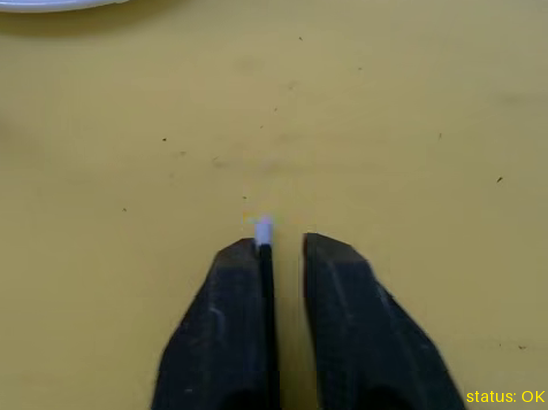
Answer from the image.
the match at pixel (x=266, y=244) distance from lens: 10.8 cm.
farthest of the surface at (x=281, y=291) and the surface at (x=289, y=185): The surface at (x=289, y=185).
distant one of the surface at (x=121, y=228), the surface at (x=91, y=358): The surface at (x=121, y=228).
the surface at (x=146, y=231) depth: 11.2 cm.
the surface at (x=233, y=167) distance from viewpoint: 13.0 cm.
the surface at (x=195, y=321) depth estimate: 6.9 cm.
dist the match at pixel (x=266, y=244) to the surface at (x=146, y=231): 3.1 cm.
